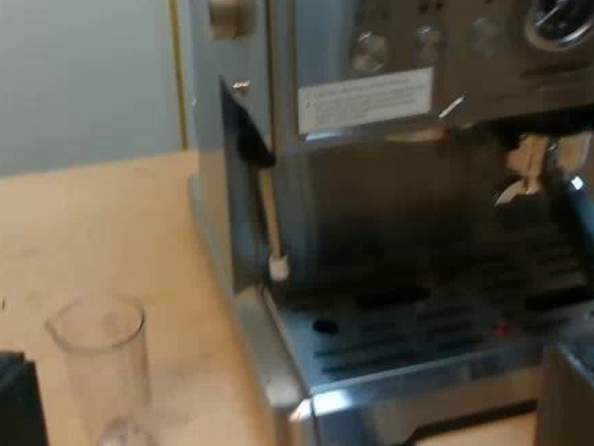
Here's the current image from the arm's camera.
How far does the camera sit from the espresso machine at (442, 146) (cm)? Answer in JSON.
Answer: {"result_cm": 57.2}
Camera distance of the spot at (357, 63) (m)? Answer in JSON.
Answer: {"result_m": 0.392}
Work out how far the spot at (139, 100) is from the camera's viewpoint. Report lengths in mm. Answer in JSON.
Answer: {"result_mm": 1264}
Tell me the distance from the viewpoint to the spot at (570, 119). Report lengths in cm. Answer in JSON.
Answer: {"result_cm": 50.7}
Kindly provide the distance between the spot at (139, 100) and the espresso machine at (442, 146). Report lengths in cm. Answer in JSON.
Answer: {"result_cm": 78.3}
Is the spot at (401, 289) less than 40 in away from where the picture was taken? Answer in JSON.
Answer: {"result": true}
